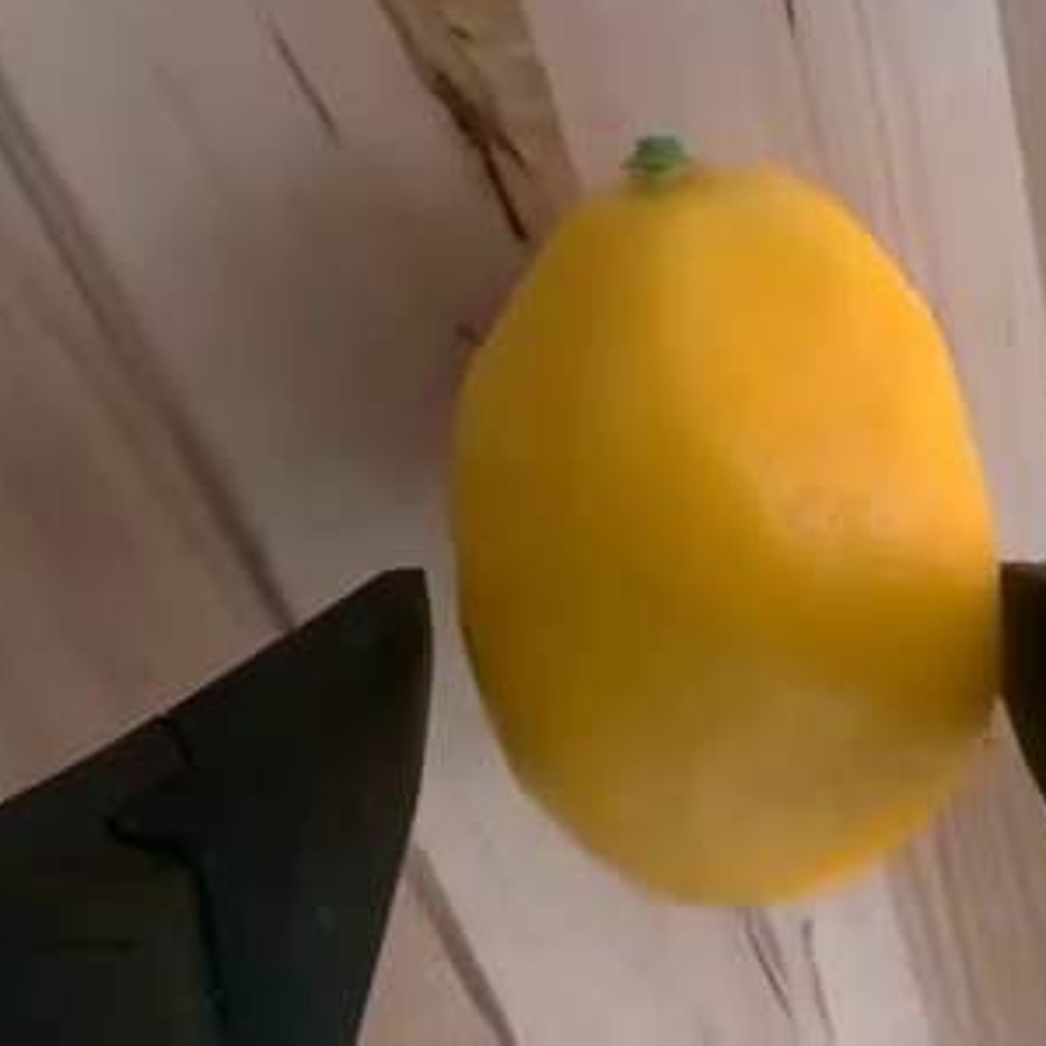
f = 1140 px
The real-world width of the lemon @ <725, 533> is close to 0.045 meters.
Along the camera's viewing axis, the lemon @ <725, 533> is 0.086 meters out.
